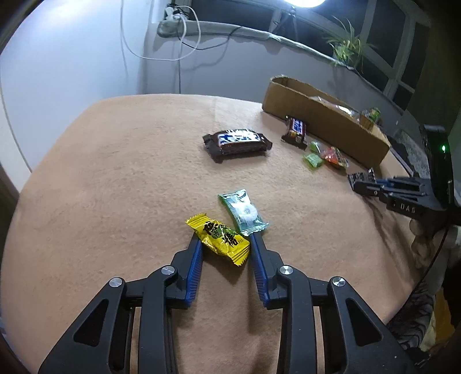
Question: To touch the yellow candy seen at (219,238), would the camera have to travel farther than the darker snack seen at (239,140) is from it?
Answer: no

Question: If the arm drove the camera straight at either of the yellow candy seen at (219,238) or the darker snack at the same speed, which would leave less time to stop before impact?
Answer: the yellow candy

Question: Suppose the photo is turned upside down. Does the darker snack end up nearer the bottom than the yellow candy seen at (219,238)?
Answer: yes

